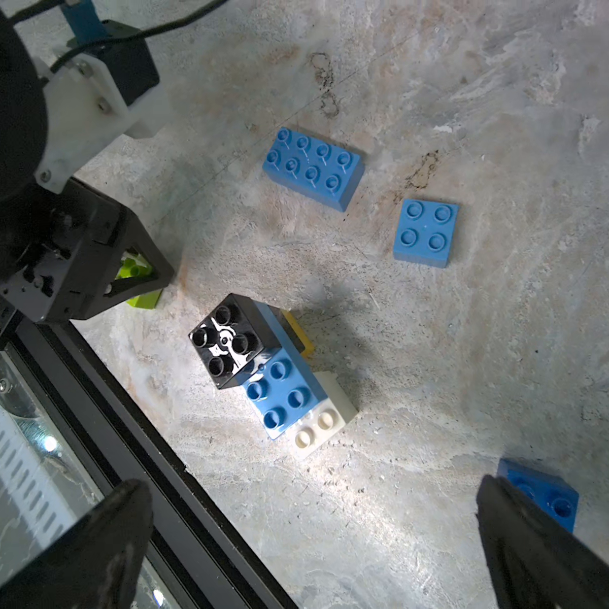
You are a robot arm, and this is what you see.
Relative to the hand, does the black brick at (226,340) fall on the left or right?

Looks like left.

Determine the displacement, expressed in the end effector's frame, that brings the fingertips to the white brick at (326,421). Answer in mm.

The hand-frame displacement from the fingertips to the white brick at (326,421) is 9 millimetres right, 58 millimetres down and 85 millimetres forward.

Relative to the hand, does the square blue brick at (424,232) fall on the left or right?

Looks like right.

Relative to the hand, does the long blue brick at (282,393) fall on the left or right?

Looks like left.

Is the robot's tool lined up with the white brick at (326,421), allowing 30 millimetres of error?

No

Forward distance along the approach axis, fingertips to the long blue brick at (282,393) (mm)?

I'd say 73 millimetres.

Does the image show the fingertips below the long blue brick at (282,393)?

Yes.

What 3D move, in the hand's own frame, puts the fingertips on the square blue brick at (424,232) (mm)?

Shift 66 millimetres right, 32 millimetres up and 133 millimetres forward.

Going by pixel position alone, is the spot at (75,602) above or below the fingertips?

In the 2D image, the spot at (75,602) is below the fingertips.

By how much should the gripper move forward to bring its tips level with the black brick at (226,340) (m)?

The black brick at (226,340): 0.081 metres.

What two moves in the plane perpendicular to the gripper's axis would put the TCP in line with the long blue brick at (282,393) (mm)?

The alignment correction needed for the long blue brick at (282,393) in the gripper's frame is 14 millimetres left and 29 millimetres down.

